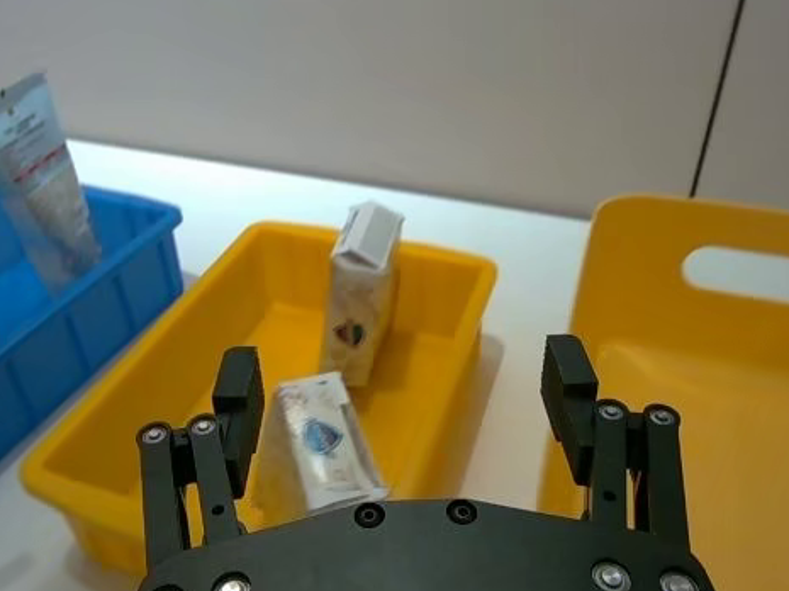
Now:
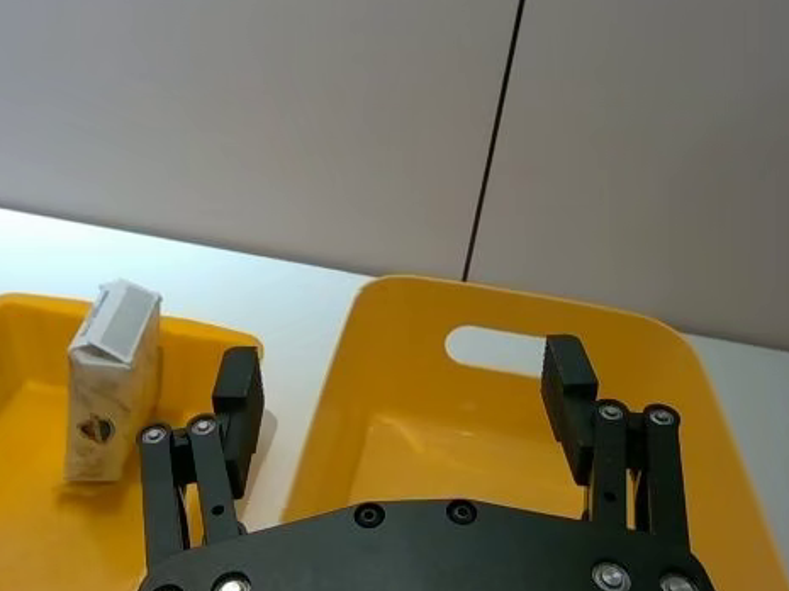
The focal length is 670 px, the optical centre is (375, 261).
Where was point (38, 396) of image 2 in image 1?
[283, 315]
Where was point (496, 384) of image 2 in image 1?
[738, 311]
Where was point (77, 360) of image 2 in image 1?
[338, 265]
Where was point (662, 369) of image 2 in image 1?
out of view
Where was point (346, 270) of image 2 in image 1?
[559, 214]
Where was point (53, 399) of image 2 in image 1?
[297, 318]
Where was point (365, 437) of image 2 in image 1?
[596, 362]
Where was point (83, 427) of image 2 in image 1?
[339, 330]
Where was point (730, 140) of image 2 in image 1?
out of view
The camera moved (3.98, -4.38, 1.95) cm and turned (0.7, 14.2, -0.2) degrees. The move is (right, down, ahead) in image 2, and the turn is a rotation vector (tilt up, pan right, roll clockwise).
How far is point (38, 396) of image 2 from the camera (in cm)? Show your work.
Match in image 1: (283, 315)
Lens distortion: small
With the camera's turn undone = (283, 315) rotated by (-0.7, -14.2, 0.2) degrees = (104, 327)
Parallax in y = 327 - 396 = -69 px
Pixels from centre = 327 - 261 = 66 px
Depth = (focal length × move down - pixels from centre × move ahead) / parallax = (670 × (-4.38) - 66 × 1.95) / (-69) = (-2934.6 - 128.7) / (-69) = -3063.3 / (-69) = 44.4 cm
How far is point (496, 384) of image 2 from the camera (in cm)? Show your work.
Match in image 1: (738, 311)
Lens distortion: small
With the camera's turn undone = (738, 311) rotated by (-0.7, -14.2, 0.2) degrees = (545, 315)
Parallax in y = 315 - 384 = -69 px
Pixels from centre = 315 - 261 = 54 px
Depth = (focal length × move down - pixels from centre × move ahead) / parallax = (670 × (-4.38) - 54 × 1.95) / (-69) = (-2934.6 - 105.3) / (-69) = -3039.9 / (-69) = 44.1 cm
